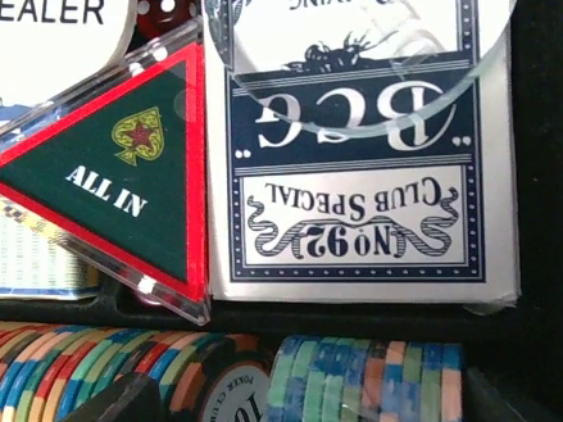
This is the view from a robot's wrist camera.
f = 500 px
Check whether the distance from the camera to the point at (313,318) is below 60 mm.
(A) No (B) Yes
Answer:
(A) No
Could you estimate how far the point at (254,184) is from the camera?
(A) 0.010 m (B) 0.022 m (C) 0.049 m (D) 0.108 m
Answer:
(D) 0.108 m
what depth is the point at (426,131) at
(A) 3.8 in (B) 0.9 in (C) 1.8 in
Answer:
(A) 3.8 in
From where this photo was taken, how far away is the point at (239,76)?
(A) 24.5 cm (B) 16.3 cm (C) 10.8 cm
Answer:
(C) 10.8 cm
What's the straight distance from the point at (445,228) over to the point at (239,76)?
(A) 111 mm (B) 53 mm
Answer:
(B) 53 mm
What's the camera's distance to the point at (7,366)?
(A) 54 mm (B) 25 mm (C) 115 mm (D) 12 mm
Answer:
(C) 115 mm
